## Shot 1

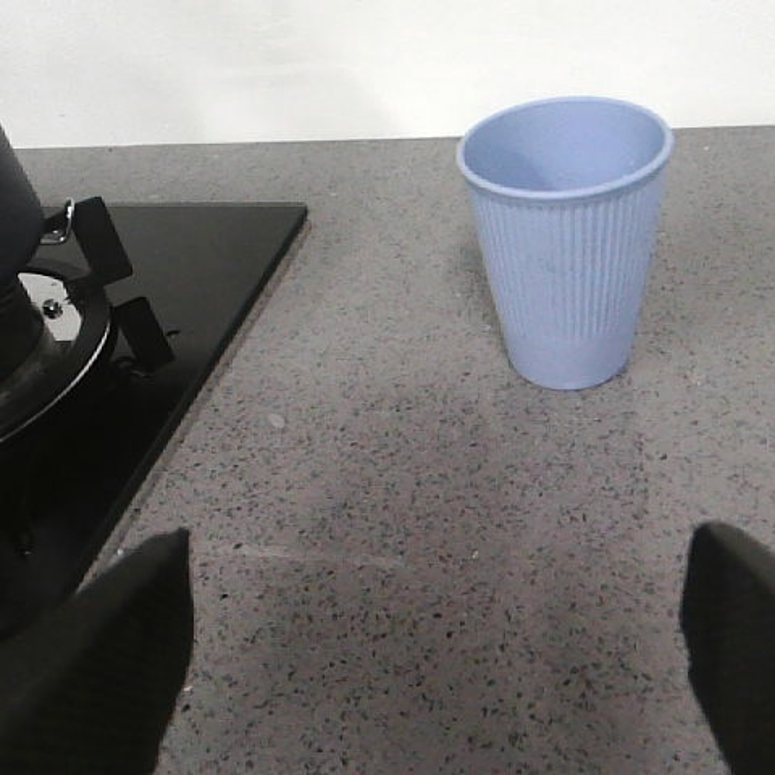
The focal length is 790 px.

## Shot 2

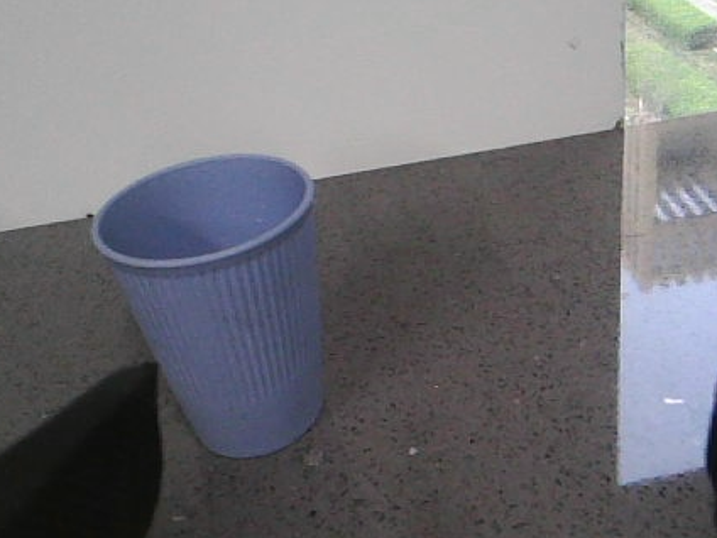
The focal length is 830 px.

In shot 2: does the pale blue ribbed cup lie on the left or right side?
left
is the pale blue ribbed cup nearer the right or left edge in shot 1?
right
